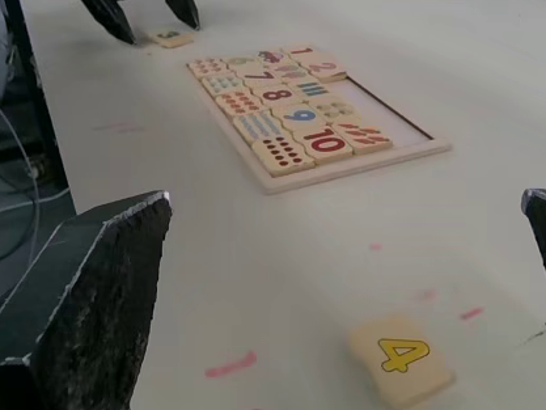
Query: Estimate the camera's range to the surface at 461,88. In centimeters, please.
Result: 39.3 centimetres.
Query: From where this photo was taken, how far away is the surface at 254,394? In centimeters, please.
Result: 18.4 centimetres.
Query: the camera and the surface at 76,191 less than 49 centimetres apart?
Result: Yes.
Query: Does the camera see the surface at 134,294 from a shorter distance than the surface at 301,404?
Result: Yes.
